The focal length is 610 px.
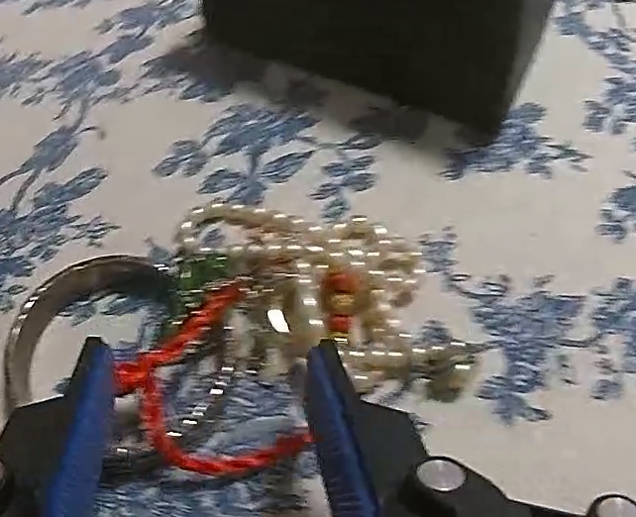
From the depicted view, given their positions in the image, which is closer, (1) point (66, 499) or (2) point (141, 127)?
(1) point (66, 499)

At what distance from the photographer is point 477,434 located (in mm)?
143

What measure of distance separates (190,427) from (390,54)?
139mm

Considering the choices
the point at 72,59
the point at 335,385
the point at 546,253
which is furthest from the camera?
the point at 72,59

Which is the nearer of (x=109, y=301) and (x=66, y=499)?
(x=66, y=499)

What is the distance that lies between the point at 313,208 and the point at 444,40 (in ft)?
0.230

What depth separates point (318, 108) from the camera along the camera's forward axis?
0.217 m

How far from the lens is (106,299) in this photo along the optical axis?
0.167 meters

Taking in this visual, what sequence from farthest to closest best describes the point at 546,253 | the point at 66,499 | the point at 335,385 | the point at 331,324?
the point at 546,253
the point at 331,324
the point at 335,385
the point at 66,499

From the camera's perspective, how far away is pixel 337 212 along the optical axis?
0.187 meters

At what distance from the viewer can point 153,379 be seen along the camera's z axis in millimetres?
134

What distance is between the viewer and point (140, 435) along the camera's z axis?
142mm

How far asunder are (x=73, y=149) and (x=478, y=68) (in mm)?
145

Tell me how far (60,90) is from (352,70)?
4.68 inches

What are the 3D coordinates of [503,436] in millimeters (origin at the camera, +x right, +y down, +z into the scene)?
(47, 44, 142)

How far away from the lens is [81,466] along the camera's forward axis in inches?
3.37

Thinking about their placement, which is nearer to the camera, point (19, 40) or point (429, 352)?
point (429, 352)

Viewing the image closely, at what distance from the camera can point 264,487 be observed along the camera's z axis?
13.5 cm

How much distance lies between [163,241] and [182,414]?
0.057 m

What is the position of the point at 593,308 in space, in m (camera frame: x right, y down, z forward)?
(0.080, 0.015, 0.164)

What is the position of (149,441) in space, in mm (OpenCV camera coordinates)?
(-40, 45, 141)

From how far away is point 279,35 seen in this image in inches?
8.74

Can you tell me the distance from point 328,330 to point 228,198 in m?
0.063
